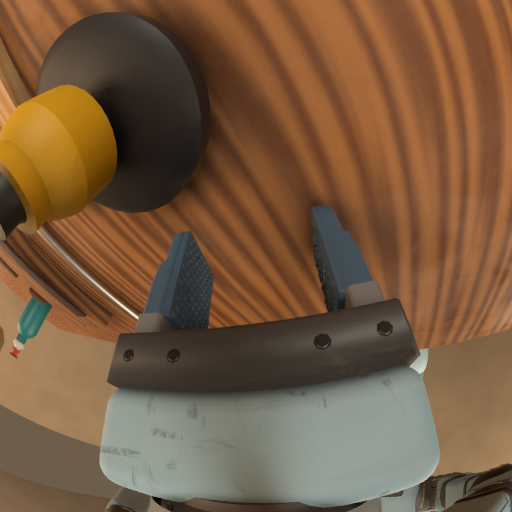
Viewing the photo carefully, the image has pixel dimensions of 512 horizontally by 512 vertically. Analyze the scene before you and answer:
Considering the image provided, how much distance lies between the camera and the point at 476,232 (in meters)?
0.098

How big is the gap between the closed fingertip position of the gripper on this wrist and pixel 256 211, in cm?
1.8

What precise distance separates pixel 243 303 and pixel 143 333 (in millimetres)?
131

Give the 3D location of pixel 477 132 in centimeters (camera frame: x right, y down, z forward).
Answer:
(9.6, -5.4, 6.3)

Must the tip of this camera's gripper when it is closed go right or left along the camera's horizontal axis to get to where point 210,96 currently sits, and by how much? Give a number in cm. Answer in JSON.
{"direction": "left", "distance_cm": 1.9}

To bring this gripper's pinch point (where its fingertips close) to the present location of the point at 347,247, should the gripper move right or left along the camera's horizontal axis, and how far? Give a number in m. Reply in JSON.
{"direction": "right", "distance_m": 0.035}

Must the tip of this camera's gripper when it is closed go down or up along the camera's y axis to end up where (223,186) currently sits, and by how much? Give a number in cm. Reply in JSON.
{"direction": "up", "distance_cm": 2.9}

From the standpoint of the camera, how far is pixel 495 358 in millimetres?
978

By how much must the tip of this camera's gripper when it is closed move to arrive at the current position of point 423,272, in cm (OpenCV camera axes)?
(10.9, 1.7, 0.0)

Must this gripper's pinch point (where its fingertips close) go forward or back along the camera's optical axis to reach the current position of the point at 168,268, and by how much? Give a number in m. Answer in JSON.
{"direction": "back", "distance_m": 0.028}

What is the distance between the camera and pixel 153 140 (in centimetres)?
8.3

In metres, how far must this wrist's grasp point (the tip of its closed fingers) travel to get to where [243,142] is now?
0.055

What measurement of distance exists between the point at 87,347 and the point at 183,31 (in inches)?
101.16

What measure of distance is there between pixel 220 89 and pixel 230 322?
204mm

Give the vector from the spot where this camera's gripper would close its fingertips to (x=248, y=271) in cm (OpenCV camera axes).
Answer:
(-0.6, 1.7, 3.5)

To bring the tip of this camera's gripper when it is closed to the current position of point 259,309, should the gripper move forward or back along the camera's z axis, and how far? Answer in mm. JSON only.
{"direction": "forward", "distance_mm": 71}

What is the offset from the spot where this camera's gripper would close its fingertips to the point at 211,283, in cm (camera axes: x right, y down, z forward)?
(-2.7, 2.2, 0.9)

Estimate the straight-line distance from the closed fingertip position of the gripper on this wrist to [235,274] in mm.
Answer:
47

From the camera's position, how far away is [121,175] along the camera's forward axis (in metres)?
0.098

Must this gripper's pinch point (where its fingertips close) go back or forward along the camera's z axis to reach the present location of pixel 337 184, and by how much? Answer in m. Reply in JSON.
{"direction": "back", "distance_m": 0.027}
